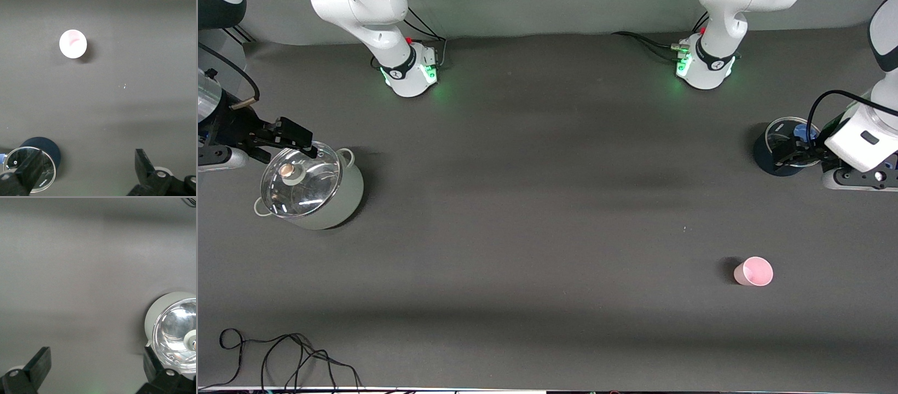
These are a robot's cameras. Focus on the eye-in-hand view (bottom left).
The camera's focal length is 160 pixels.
point (151,212) further from lens than point (27,326)
Answer yes or no.
No
Work out how far point (155,263) is from the camera's viewpoint. Report lengths in millimeters. No need to be exact.
575 mm
How much farther into the scene does point (69,382) lie than point (159,332) (millimeters)? No need to be exact.
122 mm
Is it more than 1000 mm from the camera to point (101,254)? Answer yes or no.
No
What's the camera's distance to point (187,368) (millimeters)? No need to be exact.
483 mm
In the actual world, point (159,332) is how far from point (69,382) (millimeters)? No need to be exact.
439 mm
Please determine how far apart point (155,263) and point (151,212) are. Report lengths in millimeters. No need to be exact.
178 mm
